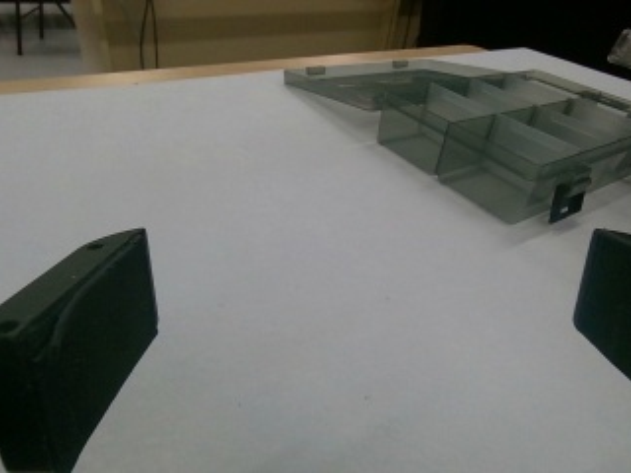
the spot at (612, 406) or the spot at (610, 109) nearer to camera the spot at (612, 406)
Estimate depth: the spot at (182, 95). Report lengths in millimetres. ~370 millimetres
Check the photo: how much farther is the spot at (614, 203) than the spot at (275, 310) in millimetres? ~108 millimetres
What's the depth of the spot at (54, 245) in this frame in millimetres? ~202 millimetres
